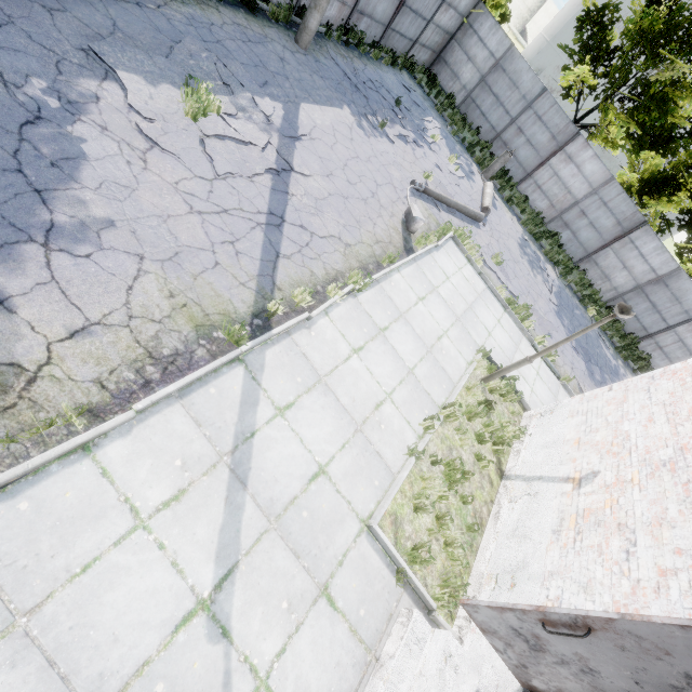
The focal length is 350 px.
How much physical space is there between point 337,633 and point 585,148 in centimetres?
2343

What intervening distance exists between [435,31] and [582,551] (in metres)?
23.2

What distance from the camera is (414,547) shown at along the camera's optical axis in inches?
202

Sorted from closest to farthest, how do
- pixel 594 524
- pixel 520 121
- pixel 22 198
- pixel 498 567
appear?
pixel 22 198
pixel 594 524
pixel 498 567
pixel 520 121

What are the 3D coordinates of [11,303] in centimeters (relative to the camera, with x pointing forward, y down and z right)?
(365, -45, -353)

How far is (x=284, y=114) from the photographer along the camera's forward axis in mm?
8516

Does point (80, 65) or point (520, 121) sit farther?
point (520, 121)

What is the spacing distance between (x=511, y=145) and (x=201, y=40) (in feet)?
59.3

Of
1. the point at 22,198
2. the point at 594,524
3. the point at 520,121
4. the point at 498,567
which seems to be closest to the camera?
the point at 22,198

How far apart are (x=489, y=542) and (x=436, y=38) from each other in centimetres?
2354

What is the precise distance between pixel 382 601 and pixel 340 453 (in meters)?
1.96

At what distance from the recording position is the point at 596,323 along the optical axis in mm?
6383

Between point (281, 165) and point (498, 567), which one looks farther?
point (281, 165)

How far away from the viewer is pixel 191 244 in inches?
209

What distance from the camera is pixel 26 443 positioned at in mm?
3240

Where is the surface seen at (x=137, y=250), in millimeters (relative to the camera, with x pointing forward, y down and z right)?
(4746, -1313, -2855)

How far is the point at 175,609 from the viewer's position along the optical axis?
11.0 feet

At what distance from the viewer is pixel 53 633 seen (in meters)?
2.84

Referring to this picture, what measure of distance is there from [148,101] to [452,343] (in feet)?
25.6

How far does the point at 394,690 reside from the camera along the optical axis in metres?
3.89

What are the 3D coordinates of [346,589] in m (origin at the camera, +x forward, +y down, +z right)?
(4.38, 3.08, 0.01)

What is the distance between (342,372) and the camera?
596 cm

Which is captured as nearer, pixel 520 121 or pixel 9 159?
pixel 9 159
